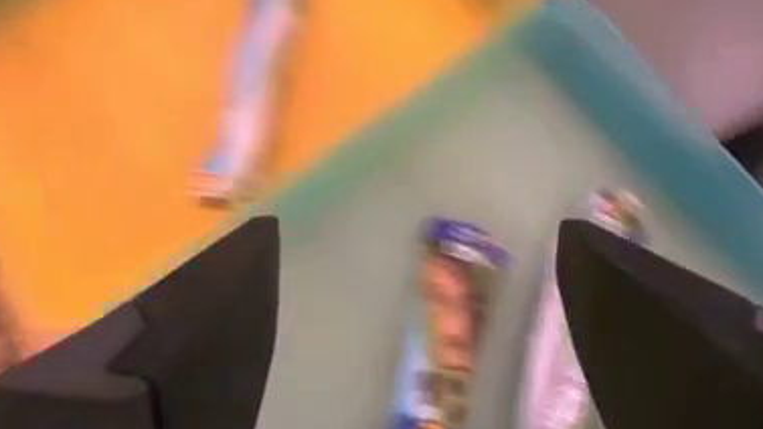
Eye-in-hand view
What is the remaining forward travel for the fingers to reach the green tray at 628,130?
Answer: 7.7 in more.
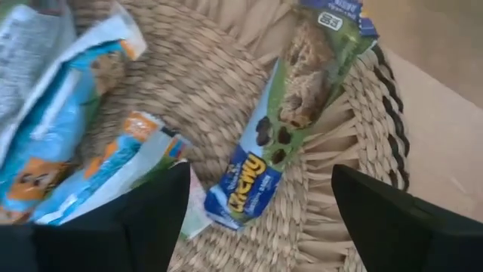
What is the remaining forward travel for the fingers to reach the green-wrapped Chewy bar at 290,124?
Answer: 0.9 in more.
